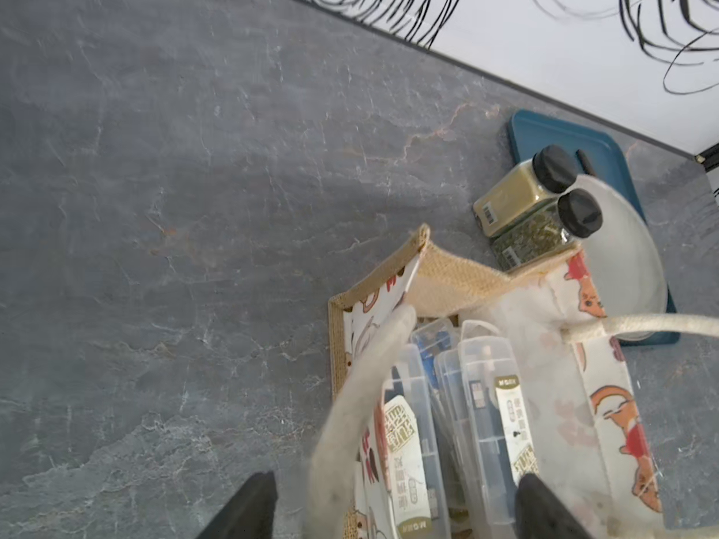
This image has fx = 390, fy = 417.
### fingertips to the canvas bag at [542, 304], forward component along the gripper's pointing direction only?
around 16.8 cm

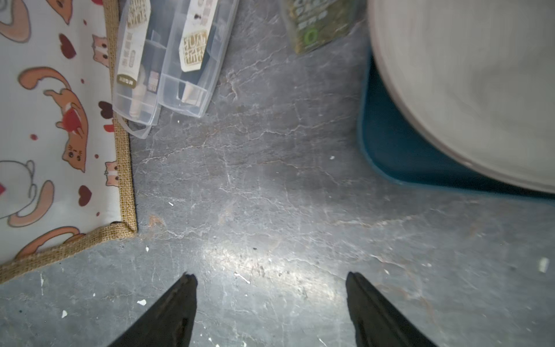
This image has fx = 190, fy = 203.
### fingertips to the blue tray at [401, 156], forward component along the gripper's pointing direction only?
around 6.2 cm

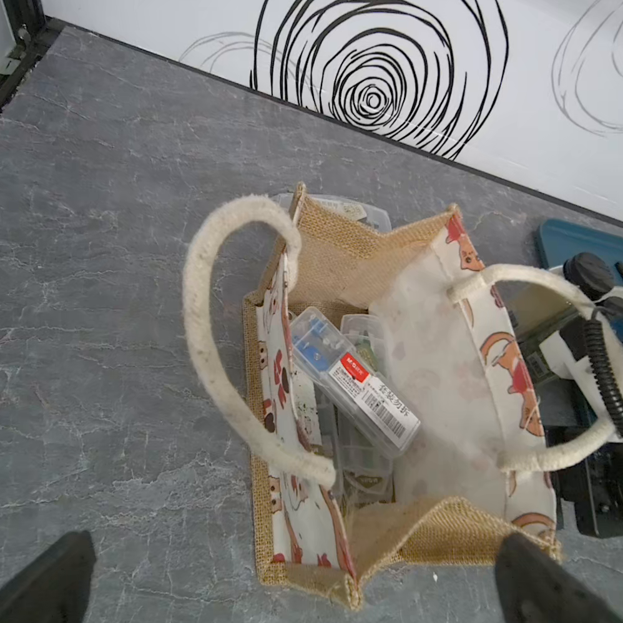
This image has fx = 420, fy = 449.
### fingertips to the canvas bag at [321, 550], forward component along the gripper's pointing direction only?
around 8.1 cm

